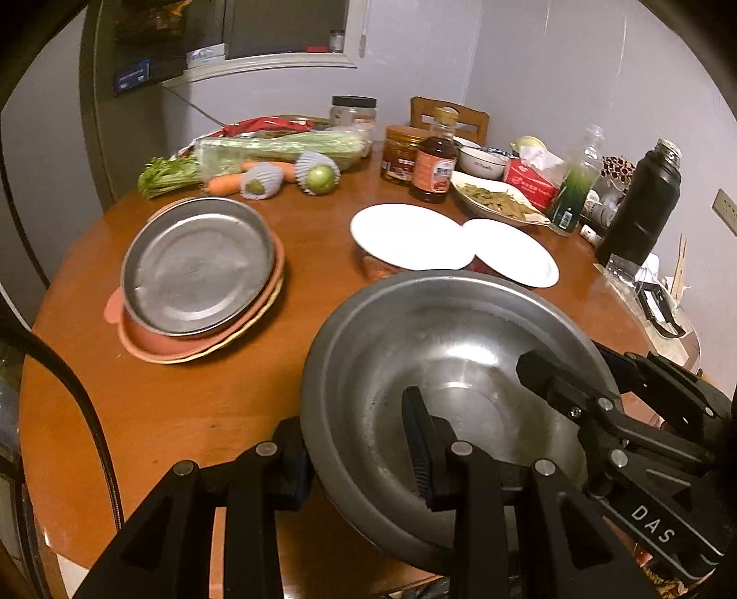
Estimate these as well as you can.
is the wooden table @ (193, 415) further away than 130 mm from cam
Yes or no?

Yes

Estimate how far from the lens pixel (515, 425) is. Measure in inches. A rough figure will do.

5

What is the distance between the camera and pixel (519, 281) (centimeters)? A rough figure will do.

21

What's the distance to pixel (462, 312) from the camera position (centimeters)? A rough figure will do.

15

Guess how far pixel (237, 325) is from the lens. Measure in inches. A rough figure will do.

7

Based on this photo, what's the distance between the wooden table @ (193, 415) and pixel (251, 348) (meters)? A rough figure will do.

0.07

